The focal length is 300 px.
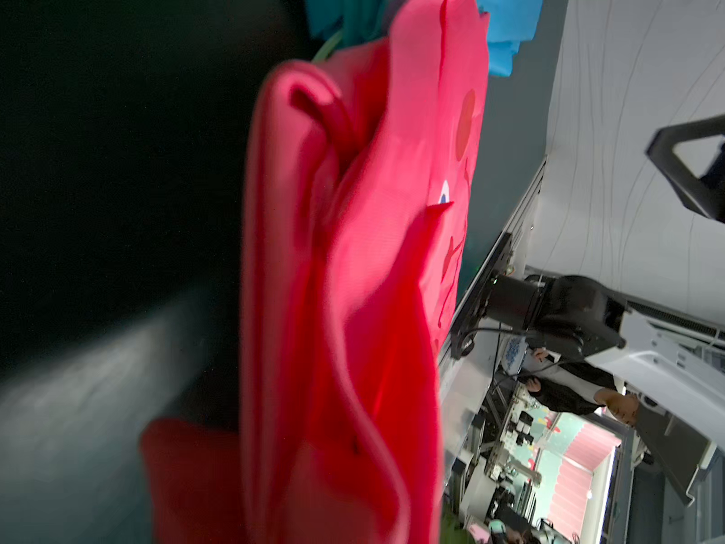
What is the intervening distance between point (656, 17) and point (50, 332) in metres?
0.625

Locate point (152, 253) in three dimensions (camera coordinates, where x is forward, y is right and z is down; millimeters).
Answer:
(88, -60, -5)

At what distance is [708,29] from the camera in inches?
14.11

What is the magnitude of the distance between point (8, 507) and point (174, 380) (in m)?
0.043

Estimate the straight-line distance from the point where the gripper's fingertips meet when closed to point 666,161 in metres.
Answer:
0.248

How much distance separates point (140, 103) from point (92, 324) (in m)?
0.055

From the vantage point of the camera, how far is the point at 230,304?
11.3 centimetres

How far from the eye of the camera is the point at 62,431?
84 mm

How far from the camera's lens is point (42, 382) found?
0.254 ft

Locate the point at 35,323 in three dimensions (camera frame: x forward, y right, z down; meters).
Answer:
(0.073, -0.077, 0.011)

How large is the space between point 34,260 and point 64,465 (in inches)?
2.24

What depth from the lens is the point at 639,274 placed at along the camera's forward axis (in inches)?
23.74

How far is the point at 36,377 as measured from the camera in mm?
76

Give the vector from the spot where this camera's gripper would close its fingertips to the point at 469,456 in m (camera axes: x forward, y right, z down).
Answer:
(0.703, 0.278, 0.402)

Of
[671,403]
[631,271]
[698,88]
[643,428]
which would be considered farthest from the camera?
[643,428]

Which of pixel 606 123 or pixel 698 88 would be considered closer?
pixel 698 88

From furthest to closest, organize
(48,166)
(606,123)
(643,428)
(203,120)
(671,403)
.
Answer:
(643,428)
(606,123)
(671,403)
(203,120)
(48,166)

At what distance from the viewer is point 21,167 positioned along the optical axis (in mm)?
63

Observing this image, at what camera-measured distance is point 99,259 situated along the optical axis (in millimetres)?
78

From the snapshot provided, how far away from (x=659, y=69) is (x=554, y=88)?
0.124 m

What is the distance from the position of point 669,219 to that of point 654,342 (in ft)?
0.961

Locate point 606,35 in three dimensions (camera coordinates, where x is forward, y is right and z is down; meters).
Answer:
(0.411, 0.337, -0.306)

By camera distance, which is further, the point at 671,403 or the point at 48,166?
the point at 671,403

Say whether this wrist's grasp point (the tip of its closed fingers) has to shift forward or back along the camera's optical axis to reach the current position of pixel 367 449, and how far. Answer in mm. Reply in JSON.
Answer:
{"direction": "back", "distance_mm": 30}

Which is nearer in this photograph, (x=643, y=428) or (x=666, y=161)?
(x=666, y=161)

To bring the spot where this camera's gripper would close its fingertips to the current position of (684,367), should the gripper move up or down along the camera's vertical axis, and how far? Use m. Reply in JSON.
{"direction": "down", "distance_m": 0.052}

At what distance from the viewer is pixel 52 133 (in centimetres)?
6.5
